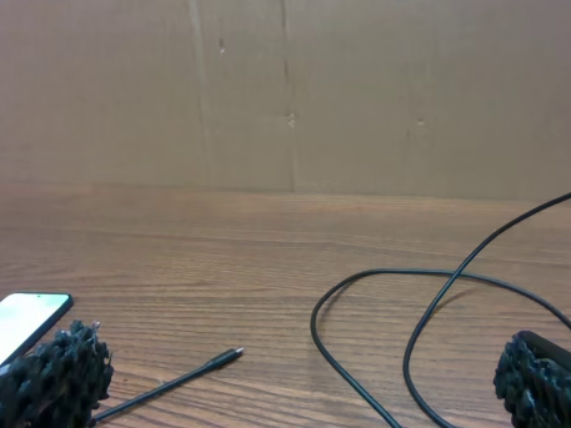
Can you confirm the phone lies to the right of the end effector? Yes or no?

no

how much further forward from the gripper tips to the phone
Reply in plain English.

Around 22.0 cm to go.

